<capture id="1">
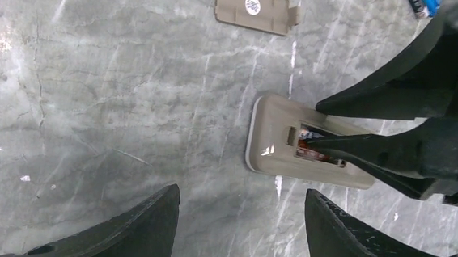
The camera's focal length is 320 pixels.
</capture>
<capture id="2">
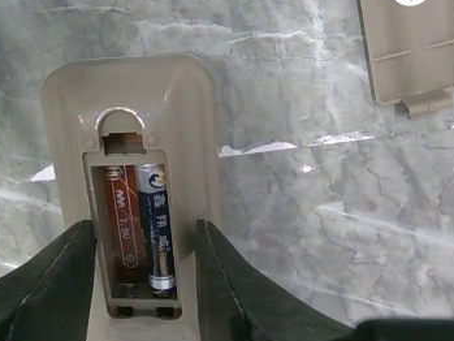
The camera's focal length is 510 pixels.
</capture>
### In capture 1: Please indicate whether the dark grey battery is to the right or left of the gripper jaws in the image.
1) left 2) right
2)

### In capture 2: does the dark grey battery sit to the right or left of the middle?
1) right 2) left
2)

